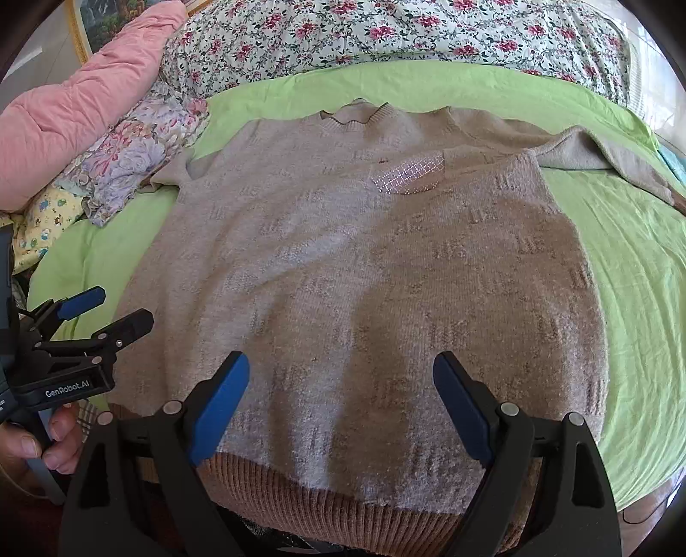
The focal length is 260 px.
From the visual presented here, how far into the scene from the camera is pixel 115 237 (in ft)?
1.462

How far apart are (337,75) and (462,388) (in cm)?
64.5

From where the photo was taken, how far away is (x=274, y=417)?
0.600 feet

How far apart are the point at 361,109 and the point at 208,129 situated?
444mm

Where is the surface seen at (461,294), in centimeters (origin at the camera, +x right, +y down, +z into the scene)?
(10.0, 0.7, 20.8)

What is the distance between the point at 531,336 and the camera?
166 mm

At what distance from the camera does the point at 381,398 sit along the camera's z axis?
184 millimetres

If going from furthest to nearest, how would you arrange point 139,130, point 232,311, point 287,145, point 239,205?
point 139,130 > point 287,145 > point 239,205 > point 232,311

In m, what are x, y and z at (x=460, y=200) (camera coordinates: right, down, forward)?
(0.128, -0.092, 0.259)

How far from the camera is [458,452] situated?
0.468ft

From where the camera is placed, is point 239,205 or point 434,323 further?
point 239,205

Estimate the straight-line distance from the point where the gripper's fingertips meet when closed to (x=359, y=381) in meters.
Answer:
0.074

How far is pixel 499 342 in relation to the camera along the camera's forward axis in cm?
17.4

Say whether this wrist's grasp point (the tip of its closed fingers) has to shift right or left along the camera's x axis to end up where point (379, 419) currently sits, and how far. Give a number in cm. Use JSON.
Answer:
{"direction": "right", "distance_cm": 2.5}

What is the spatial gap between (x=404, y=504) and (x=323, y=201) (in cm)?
28.9

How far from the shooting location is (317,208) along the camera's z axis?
0.282 meters

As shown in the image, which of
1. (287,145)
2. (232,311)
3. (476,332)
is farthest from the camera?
(287,145)

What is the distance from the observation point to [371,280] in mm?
240

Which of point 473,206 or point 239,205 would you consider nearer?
point 473,206

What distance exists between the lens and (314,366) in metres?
0.200

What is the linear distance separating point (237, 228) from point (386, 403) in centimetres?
23.7

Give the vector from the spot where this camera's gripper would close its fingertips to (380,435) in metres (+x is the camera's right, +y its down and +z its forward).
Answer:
(0.026, 0.068, 0.036)

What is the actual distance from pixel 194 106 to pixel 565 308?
904mm

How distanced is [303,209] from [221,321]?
145 mm

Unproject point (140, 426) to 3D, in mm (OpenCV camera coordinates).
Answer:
(-68, 47, 62)

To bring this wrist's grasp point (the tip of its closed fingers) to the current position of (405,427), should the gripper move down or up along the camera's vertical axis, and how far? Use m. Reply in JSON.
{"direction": "down", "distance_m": 0.062}
